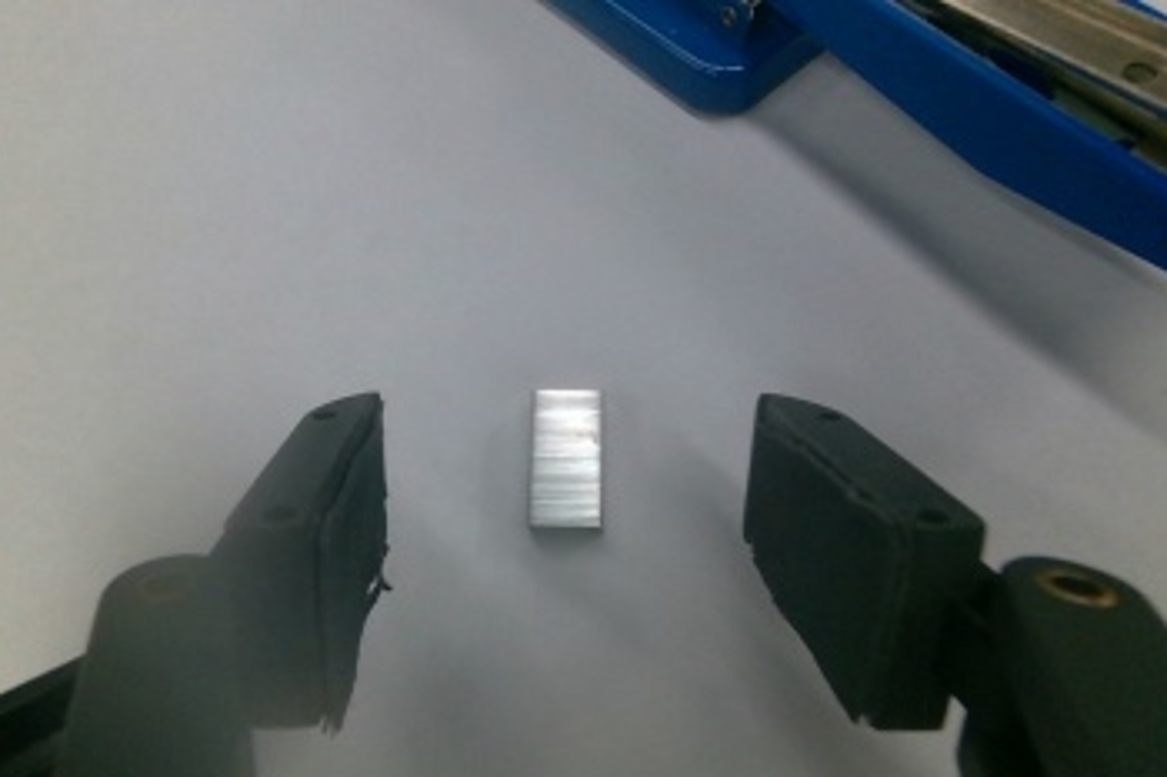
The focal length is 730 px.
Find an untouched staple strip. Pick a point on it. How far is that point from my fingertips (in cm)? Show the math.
Where the fingertips would meet: pixel (559, 441), depth ~ 11.2 cm
Untouched staple strip: pixel (565, 458), depth ~ 12.5 cm
Ahead = object depth - fingertip depth = 12.5 - 11.2 = 1.3 cm
Right of the fingertips ~ 0.2 cm
Down from the fingertips ~ 0.4 cm
Straight-line distance = sqrt(ahead**2 + right**2 + down**2) = sqrt(1.3**2 + 0.2**2 + 0.4**2) = 1.4 cm
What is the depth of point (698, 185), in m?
0.145
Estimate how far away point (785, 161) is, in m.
0.143
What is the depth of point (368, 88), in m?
0.165
